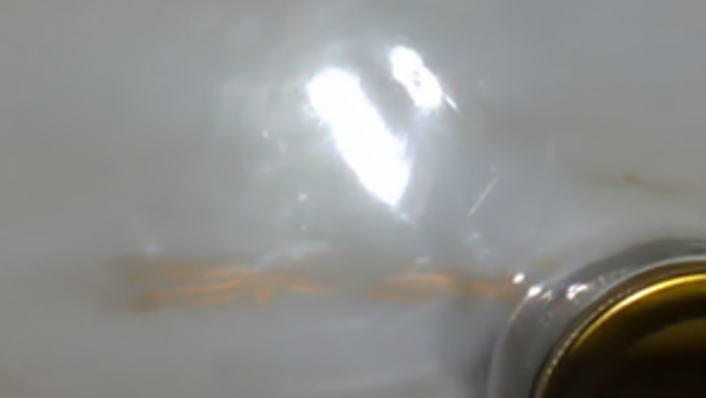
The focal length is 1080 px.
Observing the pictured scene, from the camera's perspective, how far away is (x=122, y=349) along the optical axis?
286 mm

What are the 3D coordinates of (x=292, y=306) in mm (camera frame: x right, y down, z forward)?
(-15, 27, 283)

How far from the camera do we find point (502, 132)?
0.280m

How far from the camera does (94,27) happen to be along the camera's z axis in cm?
28.9

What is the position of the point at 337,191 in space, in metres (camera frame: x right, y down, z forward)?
(-0.004, -0.002, 0.283)

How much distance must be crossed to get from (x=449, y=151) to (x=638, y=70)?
0.179ft

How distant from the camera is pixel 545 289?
0.277 m

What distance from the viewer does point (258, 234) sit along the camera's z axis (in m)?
0.284

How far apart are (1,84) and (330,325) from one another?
0.336 ft

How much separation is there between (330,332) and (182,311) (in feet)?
0.123

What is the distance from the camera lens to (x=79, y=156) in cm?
28.8

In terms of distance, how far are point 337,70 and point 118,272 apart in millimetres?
75

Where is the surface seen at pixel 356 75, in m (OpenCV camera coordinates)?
(0.001, -0.032, 0.283)

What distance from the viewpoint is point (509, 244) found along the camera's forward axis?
279 millimetres

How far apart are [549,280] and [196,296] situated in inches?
3.55

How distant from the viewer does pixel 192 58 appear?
0.287 meters

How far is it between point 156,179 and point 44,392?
0.059 meters

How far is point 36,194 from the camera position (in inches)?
11.36
